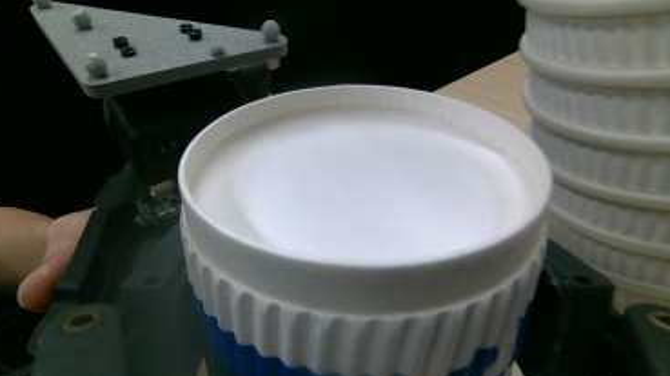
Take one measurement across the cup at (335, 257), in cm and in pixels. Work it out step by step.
Actual size ≈ 5.6 cm
Opposite edges: (186, 257), (541, 257)
Size in pixels = 541 − 186 = 355 px
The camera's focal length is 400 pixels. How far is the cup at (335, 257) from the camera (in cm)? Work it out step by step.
Depth = focal length × actual size / size in pixels = 400 × 5.6 / 355 = 6.3 cm
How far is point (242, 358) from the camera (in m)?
0.062
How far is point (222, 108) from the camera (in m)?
0.138
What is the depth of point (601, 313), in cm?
7.1
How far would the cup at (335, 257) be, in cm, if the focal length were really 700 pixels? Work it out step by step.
Depth = focal length × actual size / size in pixels = 700 × 5.6 / 355 = 11.0 cm
